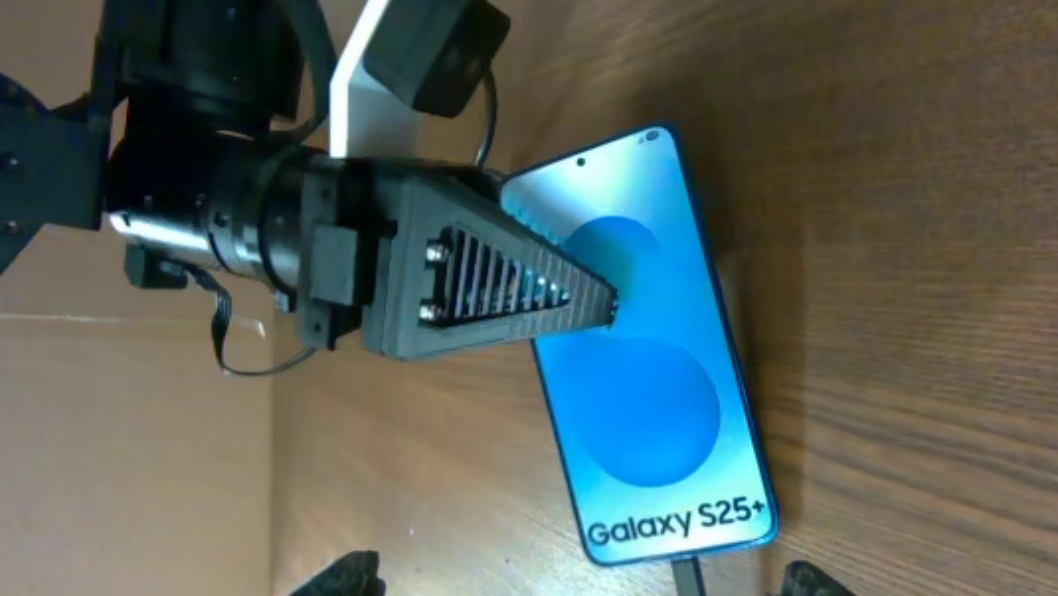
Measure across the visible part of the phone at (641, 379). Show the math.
Actual size ≈ 15.6 cm
Opposite edges: (582, 150), (687, 555)
Apparent size = √((687 − 582)² + (555 − 150)²) = 418 px
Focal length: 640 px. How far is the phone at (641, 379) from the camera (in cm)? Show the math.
Depth = focal length × actual size / apparent size = 640 × 15.6 / 418 = 23.9 cm
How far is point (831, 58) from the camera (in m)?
0.22
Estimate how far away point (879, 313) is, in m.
0.21
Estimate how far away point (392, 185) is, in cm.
21.2
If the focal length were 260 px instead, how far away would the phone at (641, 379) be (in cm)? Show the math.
Depth = focal length × actual size / apparent size = 260 × 15.6 / 418 = 9.7 cm
